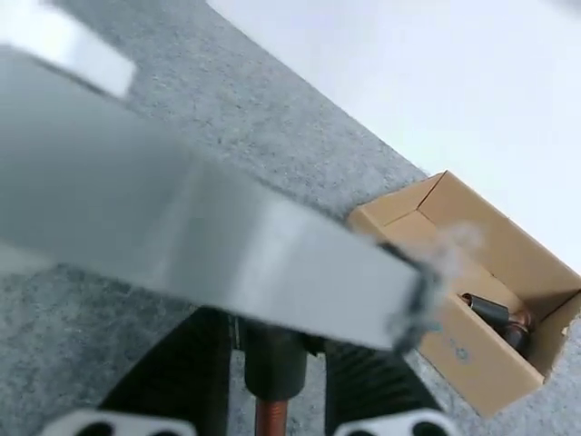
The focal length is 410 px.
The copper bolt shaft @ x=270, y=421 appears at a camera distance of 117 millimeters.
The camera sees the dark sleeve @ x=270, y=357 at a depth of 107 millimeters.
Comparing how far the surface at x=487, y=281 and the box @ x=463, y=357 are from the camera, the farther is the surface at x=487, y=281.
